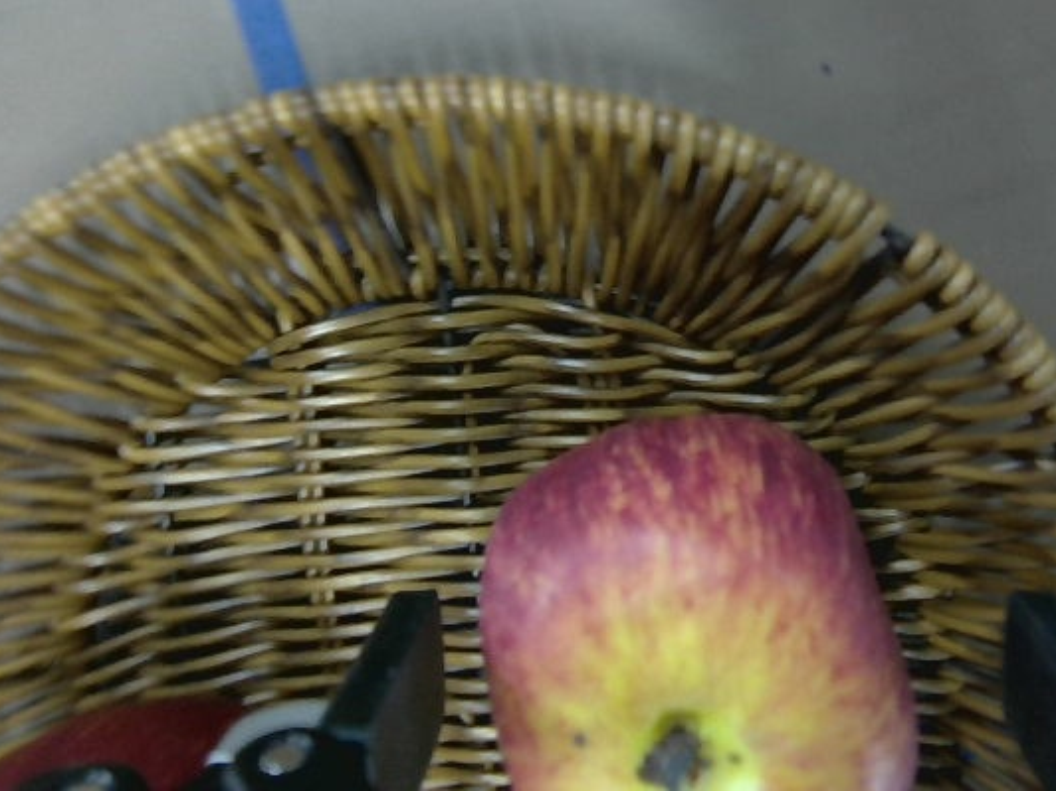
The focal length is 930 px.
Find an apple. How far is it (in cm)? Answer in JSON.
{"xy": [690, 637], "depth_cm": 13.3}
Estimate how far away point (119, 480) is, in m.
0.188
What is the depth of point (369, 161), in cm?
15.5
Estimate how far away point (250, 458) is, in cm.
19.1
